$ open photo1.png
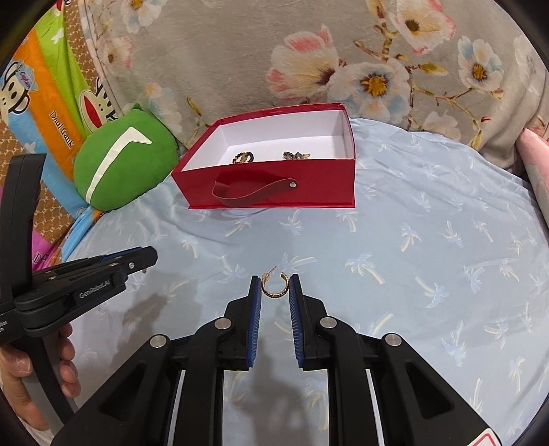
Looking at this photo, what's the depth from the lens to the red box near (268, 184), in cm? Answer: 33.5 cm or so.
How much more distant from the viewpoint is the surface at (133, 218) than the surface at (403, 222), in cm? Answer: Close to 14.9 cm.
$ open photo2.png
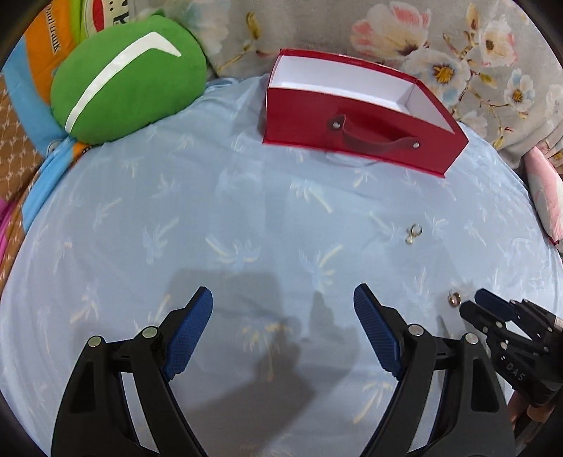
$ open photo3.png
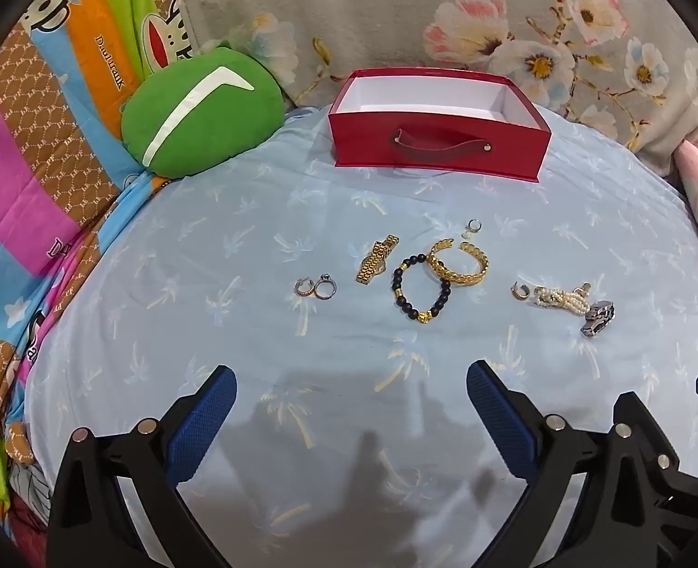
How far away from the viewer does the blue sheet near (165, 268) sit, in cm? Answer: 30.6 cm.
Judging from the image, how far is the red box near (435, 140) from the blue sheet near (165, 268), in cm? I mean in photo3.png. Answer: Estimated: 40.0 cm.
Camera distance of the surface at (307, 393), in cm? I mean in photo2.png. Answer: 12.2 cm from the camera.
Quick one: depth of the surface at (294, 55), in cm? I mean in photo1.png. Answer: 35.7 cm or so.
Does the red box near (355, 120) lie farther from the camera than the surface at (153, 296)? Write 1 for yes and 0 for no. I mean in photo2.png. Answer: 1
